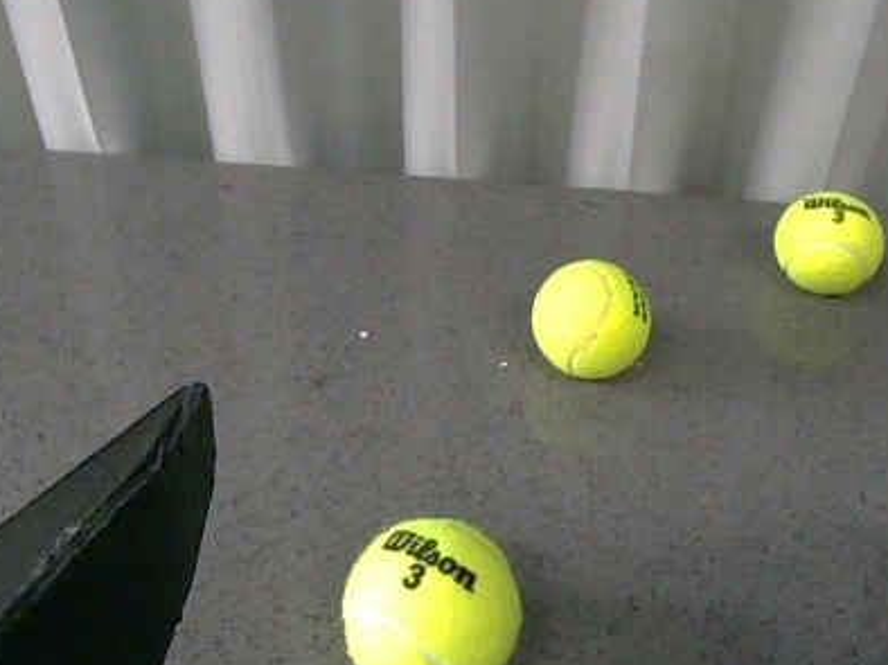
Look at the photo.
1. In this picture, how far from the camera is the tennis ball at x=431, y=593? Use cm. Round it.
33 cm
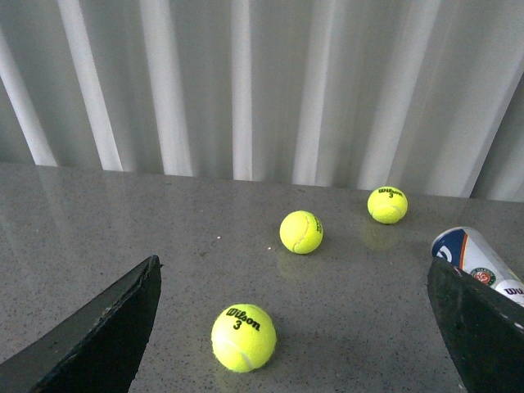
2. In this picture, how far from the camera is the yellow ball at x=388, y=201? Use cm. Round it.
58 cm
